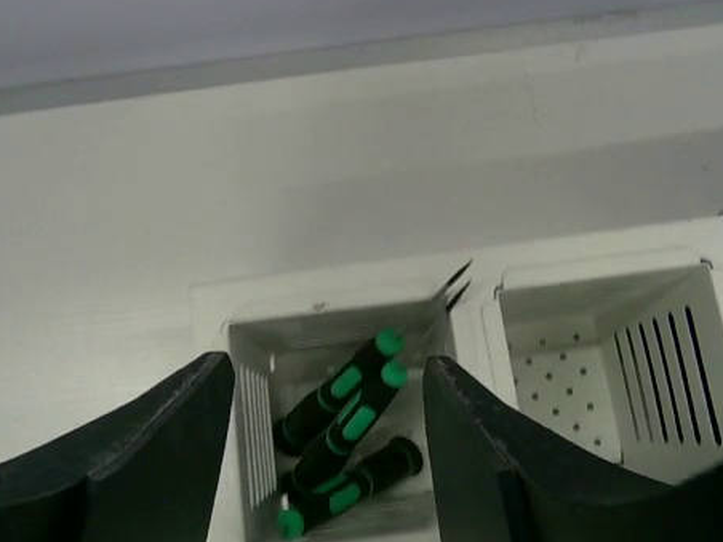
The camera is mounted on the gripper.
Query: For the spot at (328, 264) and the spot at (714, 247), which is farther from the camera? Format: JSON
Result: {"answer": "spot at (328, 264)"}
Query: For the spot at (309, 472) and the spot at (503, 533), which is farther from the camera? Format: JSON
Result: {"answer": "spot at (309, 472)"}
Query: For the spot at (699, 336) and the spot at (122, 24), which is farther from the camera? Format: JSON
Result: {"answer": "spot at (122, 24)"}
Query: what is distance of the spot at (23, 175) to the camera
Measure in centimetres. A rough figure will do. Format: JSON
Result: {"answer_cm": 36}
